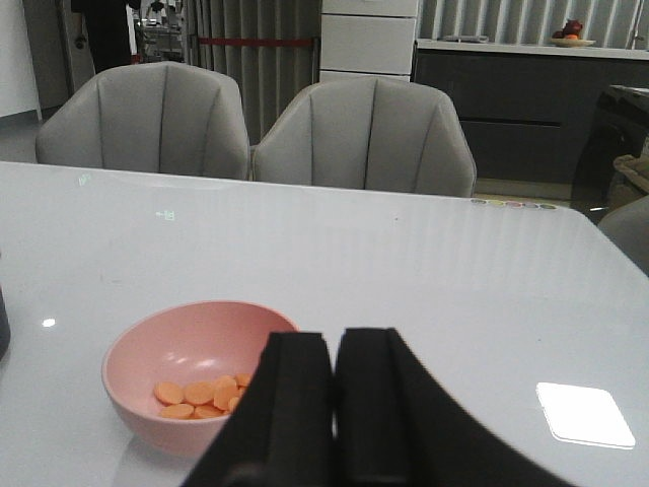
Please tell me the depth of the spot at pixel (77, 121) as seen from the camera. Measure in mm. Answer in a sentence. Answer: The spot at pixel (77, 121) lies at roughly 1132 mm from the camera.
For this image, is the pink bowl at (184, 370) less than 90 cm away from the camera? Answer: Yes
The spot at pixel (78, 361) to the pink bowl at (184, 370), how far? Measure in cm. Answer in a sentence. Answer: The segment joining the spot at pixel (78, 361) and the pink bowl at (184, 370) has a length of 9.5 cm.
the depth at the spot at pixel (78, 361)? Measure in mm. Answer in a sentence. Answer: The spot at pixel (78, 361) lies at roughly 417 mm from the camera.
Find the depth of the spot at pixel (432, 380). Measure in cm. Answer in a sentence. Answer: Looking through the camera, the spot at pixel (432, 380) is about 8.9 cm away.
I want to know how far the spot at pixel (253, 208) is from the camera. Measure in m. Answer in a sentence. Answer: The estimated depth of the spot at pixel (253, 208) from the camera is 0.774 m.
